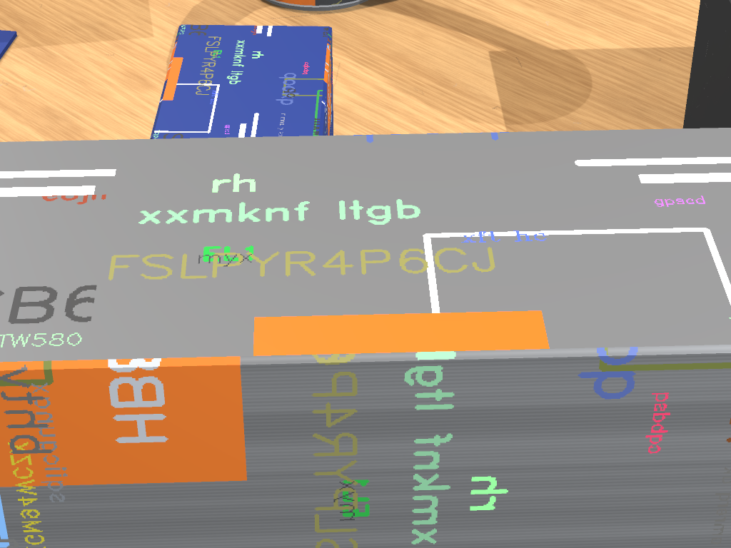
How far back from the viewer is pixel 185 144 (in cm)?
25.2

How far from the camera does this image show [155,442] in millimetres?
216

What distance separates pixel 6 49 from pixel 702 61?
0.327m

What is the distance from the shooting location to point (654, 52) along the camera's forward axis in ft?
2.421

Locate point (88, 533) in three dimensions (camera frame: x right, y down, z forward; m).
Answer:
(-0.039, 0.037, 0.225)

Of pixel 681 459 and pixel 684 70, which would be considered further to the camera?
pixel 684 70

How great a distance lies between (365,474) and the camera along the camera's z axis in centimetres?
22.1

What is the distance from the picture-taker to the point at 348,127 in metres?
0.683

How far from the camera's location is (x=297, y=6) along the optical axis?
0.768 m

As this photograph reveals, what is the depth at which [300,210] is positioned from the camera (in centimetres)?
23.6

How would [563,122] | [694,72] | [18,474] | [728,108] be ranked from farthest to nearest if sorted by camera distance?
[563,122] → [694,72] → [728,108] → [18,474]

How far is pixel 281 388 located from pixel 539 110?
1.638 ft

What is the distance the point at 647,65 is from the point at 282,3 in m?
0.178

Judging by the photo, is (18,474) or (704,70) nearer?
(18,474)

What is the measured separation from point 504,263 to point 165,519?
0.197ft

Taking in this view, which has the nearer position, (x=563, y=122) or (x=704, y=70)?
(x=704, y=70)

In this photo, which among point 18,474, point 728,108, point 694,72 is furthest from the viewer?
point 694,72

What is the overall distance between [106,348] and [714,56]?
0.412 metres

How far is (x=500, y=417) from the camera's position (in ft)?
0.706

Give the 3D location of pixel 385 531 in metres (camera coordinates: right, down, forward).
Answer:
(0.003, 0.037, 0.227)

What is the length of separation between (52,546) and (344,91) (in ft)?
1.632

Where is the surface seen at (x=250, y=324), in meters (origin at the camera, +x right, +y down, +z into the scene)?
(-0.016, 0.007, 0.214)

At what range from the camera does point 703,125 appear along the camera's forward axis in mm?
597
